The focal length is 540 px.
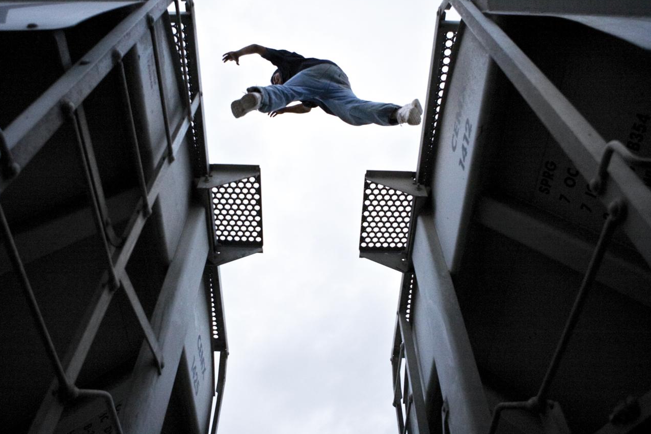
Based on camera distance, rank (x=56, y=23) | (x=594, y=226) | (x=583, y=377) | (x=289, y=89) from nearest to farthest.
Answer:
(x=56, y=23) → (x=594, y=226) → (x=583, y=377) → (x=289, y=89)

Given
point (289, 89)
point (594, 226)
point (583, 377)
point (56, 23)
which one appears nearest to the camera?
point (56, 23)

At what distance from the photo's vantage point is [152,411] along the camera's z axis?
4021 millimetres

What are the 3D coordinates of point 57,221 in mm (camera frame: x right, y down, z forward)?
(-2094, 31, 4132)

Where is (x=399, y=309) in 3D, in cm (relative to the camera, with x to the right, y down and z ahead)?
(91, 115, 669)

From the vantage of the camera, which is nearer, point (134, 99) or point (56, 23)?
point (56, 23)

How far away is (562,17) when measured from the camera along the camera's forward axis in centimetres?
339

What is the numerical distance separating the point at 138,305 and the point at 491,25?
3202 millimetres

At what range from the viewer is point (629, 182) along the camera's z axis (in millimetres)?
2076

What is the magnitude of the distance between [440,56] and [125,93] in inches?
116

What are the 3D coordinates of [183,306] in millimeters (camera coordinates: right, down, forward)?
(-1316, 829, 4943)

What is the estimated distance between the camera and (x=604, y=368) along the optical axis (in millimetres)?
4573

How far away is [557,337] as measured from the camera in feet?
16.0

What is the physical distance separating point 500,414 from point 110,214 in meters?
3.21

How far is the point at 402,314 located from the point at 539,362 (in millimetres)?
1877

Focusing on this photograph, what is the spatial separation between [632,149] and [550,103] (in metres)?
1.18

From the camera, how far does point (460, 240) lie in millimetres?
4707

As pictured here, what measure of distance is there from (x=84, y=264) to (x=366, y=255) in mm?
2974

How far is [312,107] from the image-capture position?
21.4 ft

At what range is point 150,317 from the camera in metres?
5.58

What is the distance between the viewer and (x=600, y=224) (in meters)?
3.85

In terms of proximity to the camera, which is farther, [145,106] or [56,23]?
[145,106]

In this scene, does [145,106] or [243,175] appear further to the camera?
[243,175]
